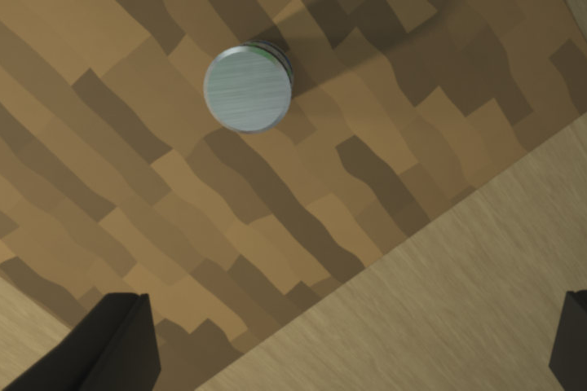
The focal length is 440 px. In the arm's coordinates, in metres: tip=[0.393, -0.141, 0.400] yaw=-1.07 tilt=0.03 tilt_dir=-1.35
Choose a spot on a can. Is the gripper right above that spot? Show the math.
Can: at (249, 87)
Where the gripper would land: (316, 89)
Gap right in the image ≈ -0.058 m
Gap up in the image ≈ 0.018 m
Image right, in the arm's axes = (cos(yaw), sin(yaw)) = (cos(-1.07), sin(-1.07)) = (0.480, -0.877)
Image up, in the arm's axes = (-sin(yaw), cos(yaw)) = (0.877, 0.480)
Move = gap right * image right + gap up * image up = -0.058 * (0.480, -0.877) + 0.018 * (0.877, 0.480) = (-0.012, 0.060) m
Target = tip + move = (0.393, -0.141) + (-0.012, 0.060) = (0.381, -0.081) m
Distance to move = sqrt((-0.012)^2 + 0.060^2) = 0.061 m
Lined up (within 0.02 m)? 0.061 >= 0.02, so no
